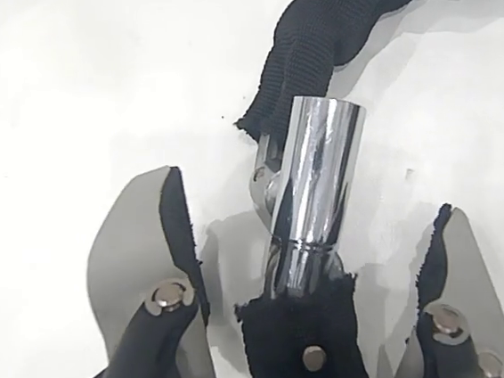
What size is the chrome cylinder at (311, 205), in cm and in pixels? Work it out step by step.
Real size ~ 4.9 cm
Opposite edges: (299, 296), (327, 98)
Size in the image = sqrt((327 - 299)**2 + (296 - 98)**2) = 200 px
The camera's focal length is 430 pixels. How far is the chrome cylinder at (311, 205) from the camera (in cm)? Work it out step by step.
Depth = focal length * real size / size in the image = 430 * 4.9 / 200 = 10.5 cm
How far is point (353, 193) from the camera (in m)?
0.14
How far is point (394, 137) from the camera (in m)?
0.14
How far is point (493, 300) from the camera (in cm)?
9.6
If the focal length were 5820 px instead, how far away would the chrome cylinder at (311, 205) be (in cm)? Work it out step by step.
Depth = focal length * real size / size in the image = 5820 * 4.9 / 200 = 142.6 cm
